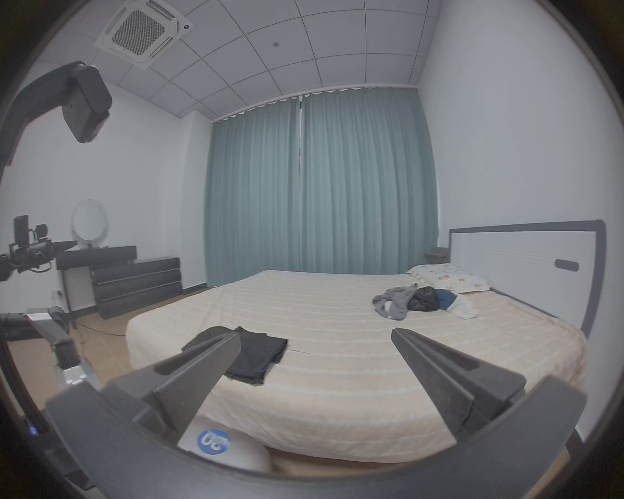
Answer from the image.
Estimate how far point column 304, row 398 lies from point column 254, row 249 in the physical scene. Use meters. 2.123
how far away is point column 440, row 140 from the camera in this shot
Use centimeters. 138.5
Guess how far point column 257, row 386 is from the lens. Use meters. 0.347
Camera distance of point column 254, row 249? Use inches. 89.1
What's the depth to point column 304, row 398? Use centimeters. 31.8
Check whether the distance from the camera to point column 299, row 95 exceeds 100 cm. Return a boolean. True
